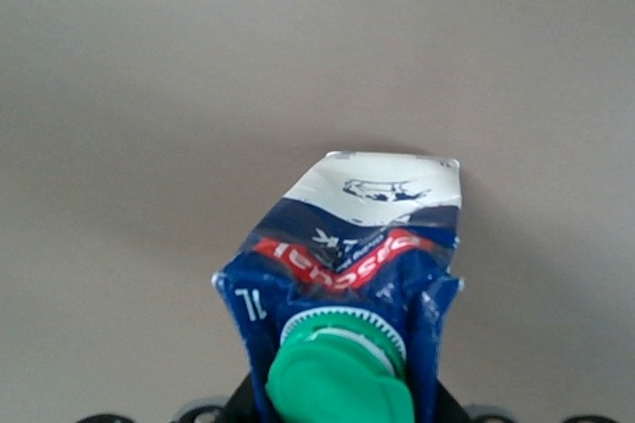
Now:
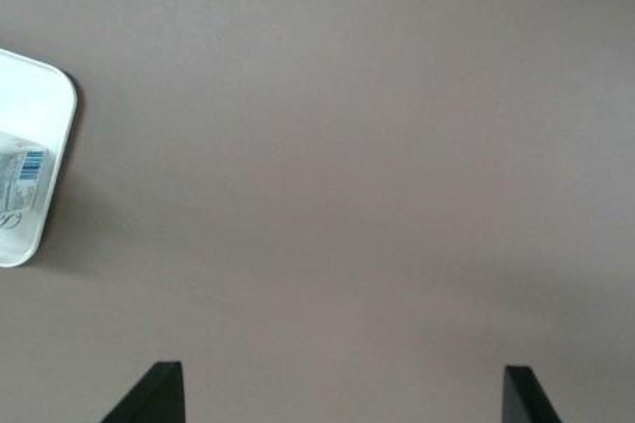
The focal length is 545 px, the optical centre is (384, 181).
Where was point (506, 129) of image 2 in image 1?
[548, 140]
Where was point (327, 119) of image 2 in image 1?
[244, 59]
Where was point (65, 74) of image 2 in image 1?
out of view
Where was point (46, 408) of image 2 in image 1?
out of view
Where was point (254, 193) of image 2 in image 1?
[103, 159]
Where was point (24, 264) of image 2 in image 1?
out of view
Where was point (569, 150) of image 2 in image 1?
out of view
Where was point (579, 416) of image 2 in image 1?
out of view
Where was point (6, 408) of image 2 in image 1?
out of view
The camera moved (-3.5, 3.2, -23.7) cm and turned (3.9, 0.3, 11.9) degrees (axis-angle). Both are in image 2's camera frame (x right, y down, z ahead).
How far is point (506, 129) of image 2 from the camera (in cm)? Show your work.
Match in image 1: (548, 140)
Lens distortion: small
With the camera's turn undone = (548, 140) rotated by (-3.9, -0.3, -11.9) degrees = (536, 145)
Disparity in x = 536 - 506 = 30 px
Pixels from centre = 536 - 384 = 152 px
Depth = (focal length × move right - pixels from centre × move ahead) / disparity = (545 × (-3.5) - 152 × (-23.7)) / 30 = (-1907.5 - (-3602.4)) / 30 = 1694.9 / 30 = 56.5 cm
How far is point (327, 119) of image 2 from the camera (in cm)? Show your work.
Match in image 1: (244, 59)
Lens distortion: small
With the camera's turn undone = (244, 59) rotated by (-3.9, -0.3, -11.9) degrees = (224, 128)
Disparity in x = 224 - 327 = -103 px
Pixels from centre = 224 - 384 = -160 px
Depth = (focal length × move right - pixels from centre × move ahead) / disparity = (545 × (-3.5) - (-160) × (-23.7)) / (-103) = (-1907.5 - 3792) / (-103) = -5699.5 / (-103) = 55.3 cm
